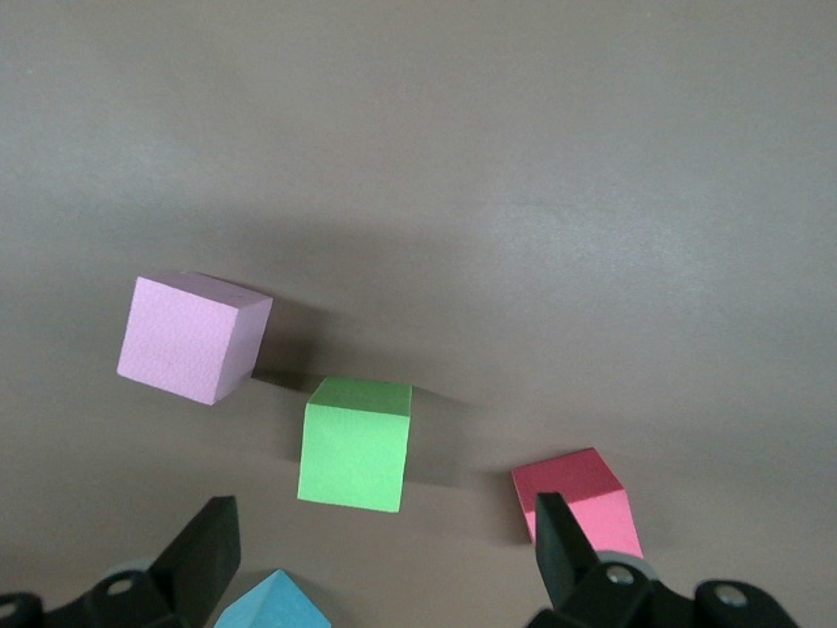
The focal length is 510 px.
If I'm looking through this camera, how far away is the pink block at (196,326)?
[A] 28.3 cm
[B] 13.0 cm
A
The green block at (356,431): how wide?
[A] 4.1 cm
[B] 6.0 cm
B
Distance, the green block at (356,431) to the cube at (275,602)?
[A] 23.9 cm
[B] 15.6 cm
B
Who's farther from the camera here, the green block at (356,431) or the cube at (275,602)?
[A] the green block
[B] the cube
B
